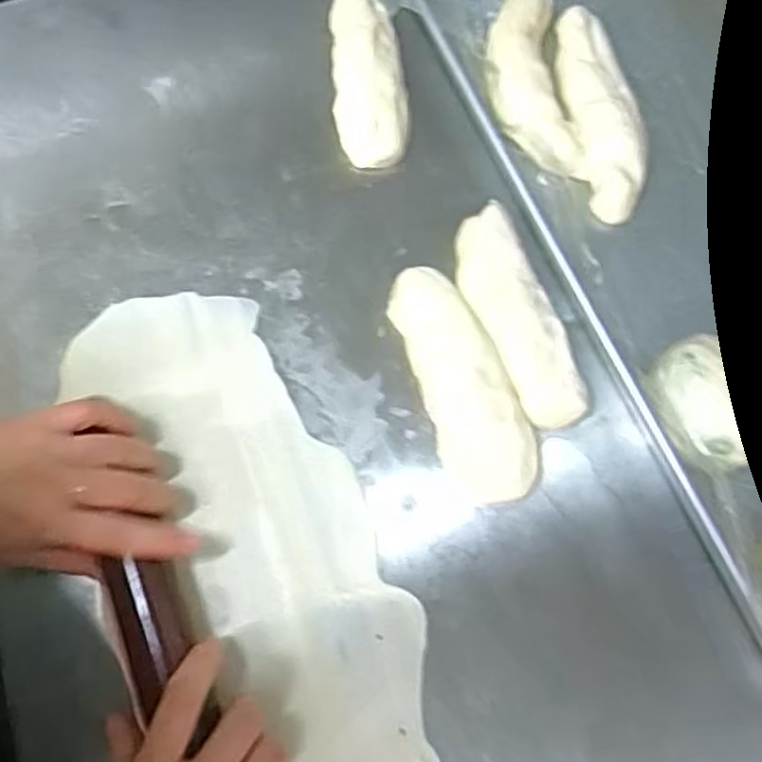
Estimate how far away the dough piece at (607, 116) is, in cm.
53.7
